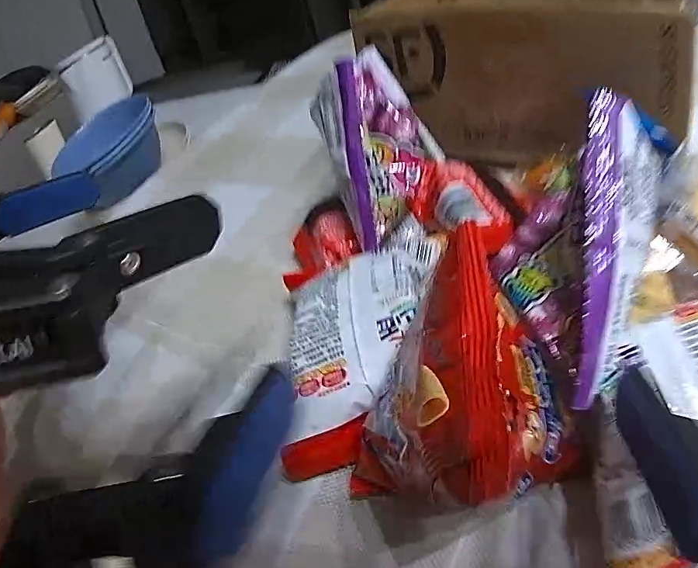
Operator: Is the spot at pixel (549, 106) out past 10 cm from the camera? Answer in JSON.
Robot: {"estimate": true}
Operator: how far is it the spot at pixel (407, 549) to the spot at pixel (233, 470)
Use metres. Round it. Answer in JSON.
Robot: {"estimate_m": 0.11}
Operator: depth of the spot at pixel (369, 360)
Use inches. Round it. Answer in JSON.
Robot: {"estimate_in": 8}
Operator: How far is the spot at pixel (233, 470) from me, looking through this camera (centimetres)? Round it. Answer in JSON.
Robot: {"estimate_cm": 8}
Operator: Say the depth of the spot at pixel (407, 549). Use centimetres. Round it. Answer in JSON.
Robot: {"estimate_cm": 16}
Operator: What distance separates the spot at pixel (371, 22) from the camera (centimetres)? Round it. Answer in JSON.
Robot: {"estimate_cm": 26}
